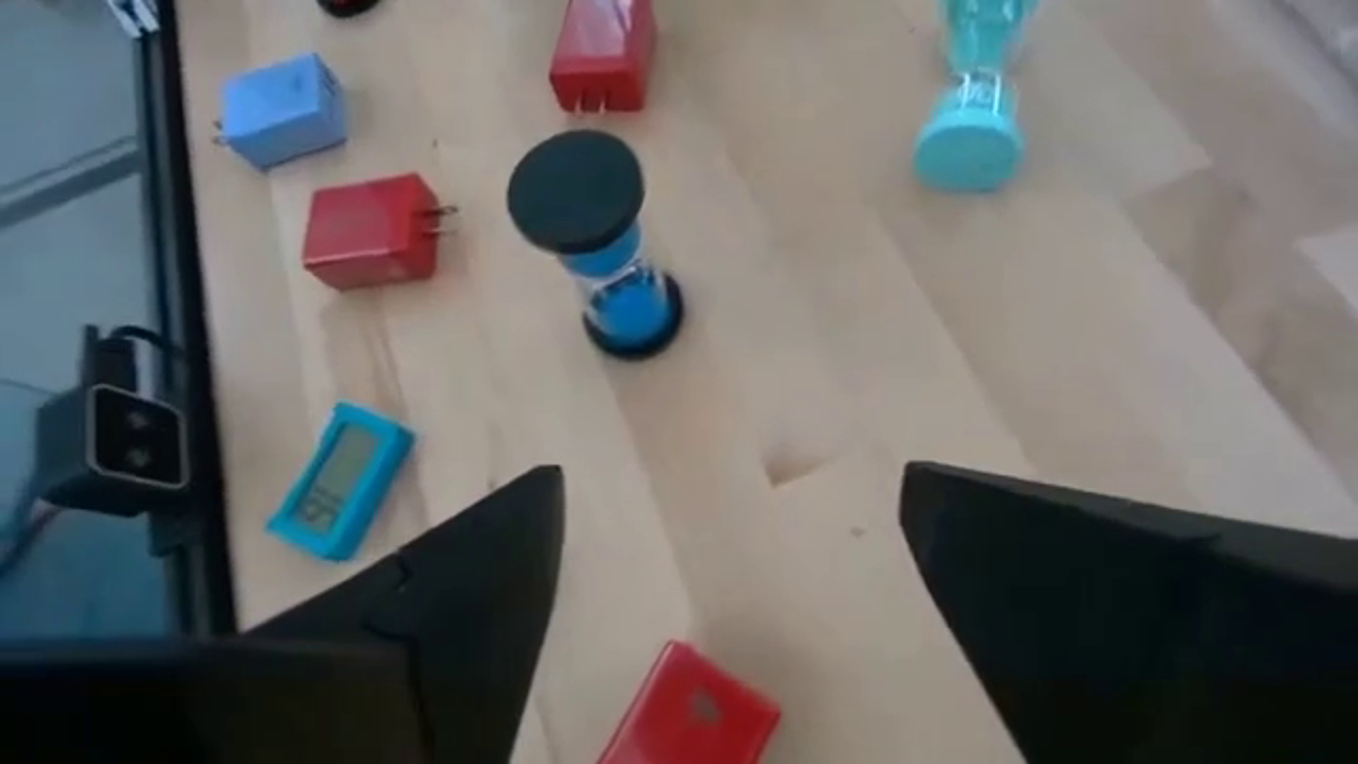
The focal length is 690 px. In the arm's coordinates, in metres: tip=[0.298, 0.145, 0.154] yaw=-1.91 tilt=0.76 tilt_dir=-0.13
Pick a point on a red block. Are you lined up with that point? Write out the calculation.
Red block: pixel (690, 714)
Spot straight below the gripper: (789, 590)
Offset right in the image ≈ -0.034 m
Offset up in the image ≈ -0.042 m
Image right, in the arm's axes = (cos(yaw), sin(yaw)) = (cos(-1.91), sin(-1.91)) = (-0.333, -0.943)
Image up, in the arm's axes = (-sin(yaw), cos(yaw)) = (0.943, -0.333)
Move = offset right × image right + offset up × image up = -0.034 × (-0.333, -0.943) + (-0.042) × (0.943, -0.333) = (-0.028, 0.046) m
New position = tip + move = (0.298, 0.145) + (-0.028, 0.046) = (0.270, 0.191) m
Length of the move = √((-0.028)² + 0.046²) = 0.054 m
Lined up (within 0.02 m)? 0.054 ≥ 0.02, so no
